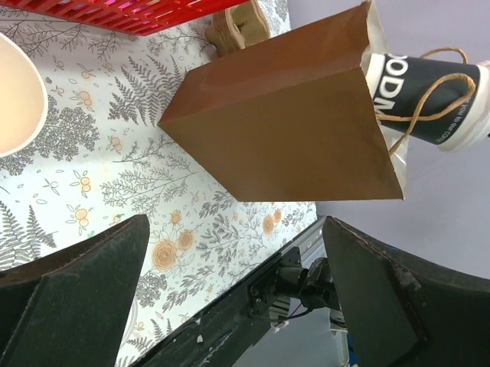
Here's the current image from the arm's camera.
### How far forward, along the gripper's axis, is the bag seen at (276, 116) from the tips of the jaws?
183 mm.

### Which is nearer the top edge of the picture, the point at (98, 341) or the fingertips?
The fingertips.

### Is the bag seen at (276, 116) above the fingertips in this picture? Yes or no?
Yes.

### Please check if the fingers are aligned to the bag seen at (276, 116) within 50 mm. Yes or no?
No.

